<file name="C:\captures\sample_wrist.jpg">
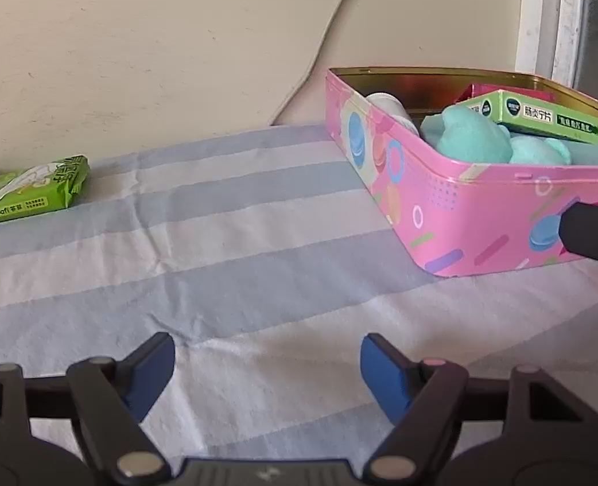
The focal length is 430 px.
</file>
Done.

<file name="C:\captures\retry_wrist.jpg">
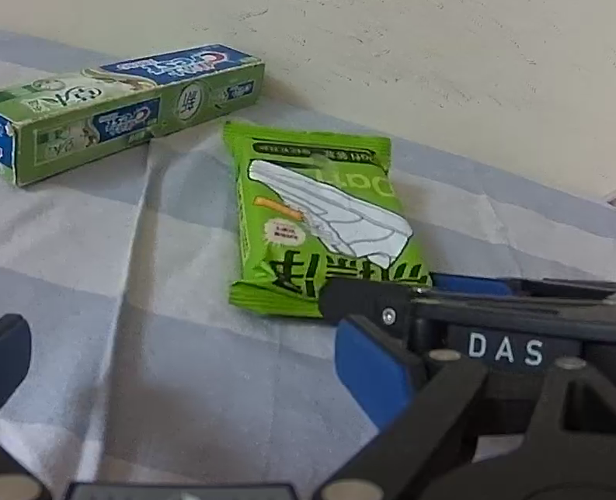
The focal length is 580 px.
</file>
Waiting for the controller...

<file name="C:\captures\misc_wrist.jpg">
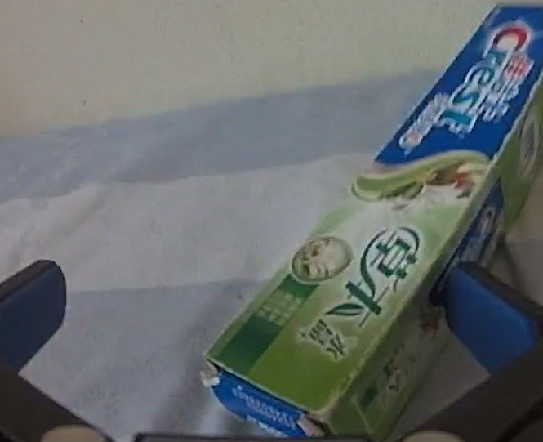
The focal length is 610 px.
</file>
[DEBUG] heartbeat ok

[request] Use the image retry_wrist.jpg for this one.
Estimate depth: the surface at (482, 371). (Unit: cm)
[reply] 10.4
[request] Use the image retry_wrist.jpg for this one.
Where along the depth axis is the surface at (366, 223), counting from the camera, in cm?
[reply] 25.1
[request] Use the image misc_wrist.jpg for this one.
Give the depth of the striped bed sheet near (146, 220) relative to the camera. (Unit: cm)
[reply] 24.9
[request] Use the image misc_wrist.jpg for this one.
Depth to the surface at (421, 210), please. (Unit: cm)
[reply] 17.1
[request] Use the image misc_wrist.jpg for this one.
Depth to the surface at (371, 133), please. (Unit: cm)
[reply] 25.2
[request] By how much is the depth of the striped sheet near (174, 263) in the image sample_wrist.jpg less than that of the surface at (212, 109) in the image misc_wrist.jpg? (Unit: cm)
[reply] 4.1
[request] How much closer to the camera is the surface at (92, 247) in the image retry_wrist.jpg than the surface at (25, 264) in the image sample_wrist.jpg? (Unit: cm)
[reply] 3.5
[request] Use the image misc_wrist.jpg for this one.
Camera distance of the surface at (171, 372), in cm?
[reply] 19.0
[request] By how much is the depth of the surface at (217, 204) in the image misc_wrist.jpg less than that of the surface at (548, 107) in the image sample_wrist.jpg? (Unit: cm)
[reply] 5.1
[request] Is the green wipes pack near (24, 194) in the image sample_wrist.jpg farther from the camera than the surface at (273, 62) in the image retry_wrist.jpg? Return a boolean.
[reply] false
